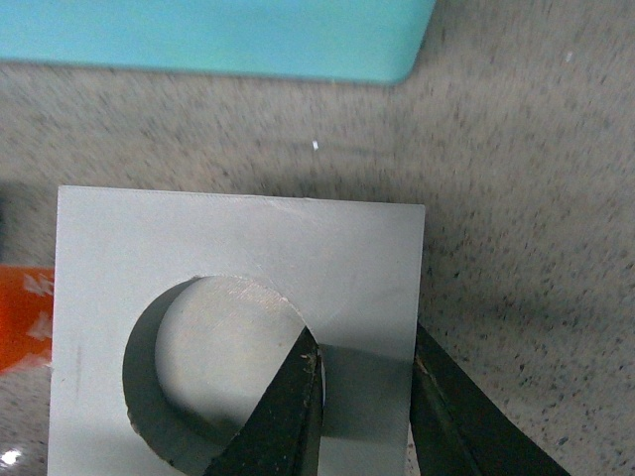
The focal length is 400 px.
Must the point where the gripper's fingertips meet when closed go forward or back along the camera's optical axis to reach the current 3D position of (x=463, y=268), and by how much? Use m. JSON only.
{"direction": "forward", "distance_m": 0.093}

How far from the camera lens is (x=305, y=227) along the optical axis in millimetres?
90

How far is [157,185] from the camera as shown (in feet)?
0.72

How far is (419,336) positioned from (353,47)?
135 mm

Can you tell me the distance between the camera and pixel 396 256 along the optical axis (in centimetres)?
8.7

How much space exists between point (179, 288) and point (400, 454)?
6.4 cm

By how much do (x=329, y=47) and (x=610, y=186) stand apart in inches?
5.88

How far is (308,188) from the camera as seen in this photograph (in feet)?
0.69

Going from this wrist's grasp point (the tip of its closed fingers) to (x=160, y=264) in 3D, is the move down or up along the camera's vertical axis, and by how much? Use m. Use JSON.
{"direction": "up", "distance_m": 0.017}

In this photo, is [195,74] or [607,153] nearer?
[607,153]

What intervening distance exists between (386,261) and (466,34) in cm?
17.8

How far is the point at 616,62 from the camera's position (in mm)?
195

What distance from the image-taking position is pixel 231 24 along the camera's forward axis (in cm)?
16.5

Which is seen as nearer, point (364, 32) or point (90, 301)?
point (90, 301)

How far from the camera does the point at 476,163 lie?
0.651 feet

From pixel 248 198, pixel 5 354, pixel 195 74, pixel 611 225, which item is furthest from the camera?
pixel 195 74

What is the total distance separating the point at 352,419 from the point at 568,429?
150 millimetres

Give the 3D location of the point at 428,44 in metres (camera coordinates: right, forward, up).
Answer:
(0.059, 0.209, 0.106)

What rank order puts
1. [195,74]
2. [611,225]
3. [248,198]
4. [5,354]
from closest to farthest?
[248,198] < [5,354] < [611,225] < [195,74]

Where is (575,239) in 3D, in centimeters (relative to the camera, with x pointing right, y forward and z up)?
(12.4, 18.8, 0.2)

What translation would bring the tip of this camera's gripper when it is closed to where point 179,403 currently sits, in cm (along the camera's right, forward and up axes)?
(-4.5, 0.4, -2.0)

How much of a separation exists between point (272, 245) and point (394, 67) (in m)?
0.14

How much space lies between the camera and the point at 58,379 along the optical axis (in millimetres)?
96

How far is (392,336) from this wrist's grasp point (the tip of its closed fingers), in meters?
0.02

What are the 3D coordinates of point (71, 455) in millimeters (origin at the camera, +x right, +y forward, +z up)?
(-60, 95, -52)

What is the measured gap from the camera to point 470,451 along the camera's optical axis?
6.1 cm

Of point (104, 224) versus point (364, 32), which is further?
point (364, 32)
